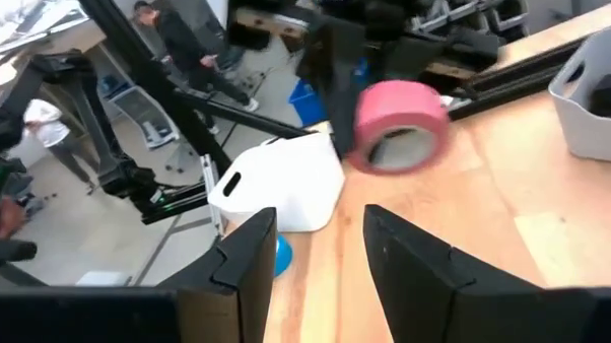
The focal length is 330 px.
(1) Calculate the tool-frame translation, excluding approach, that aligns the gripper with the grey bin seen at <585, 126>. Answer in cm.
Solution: right 28.0 / down 2.3
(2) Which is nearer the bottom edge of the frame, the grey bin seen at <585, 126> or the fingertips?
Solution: the fingertips
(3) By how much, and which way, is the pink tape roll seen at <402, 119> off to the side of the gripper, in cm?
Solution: right 5.1
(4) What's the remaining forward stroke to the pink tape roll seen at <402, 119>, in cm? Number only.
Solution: 7.8
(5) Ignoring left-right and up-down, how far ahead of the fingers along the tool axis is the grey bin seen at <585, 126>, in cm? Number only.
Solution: 21.7
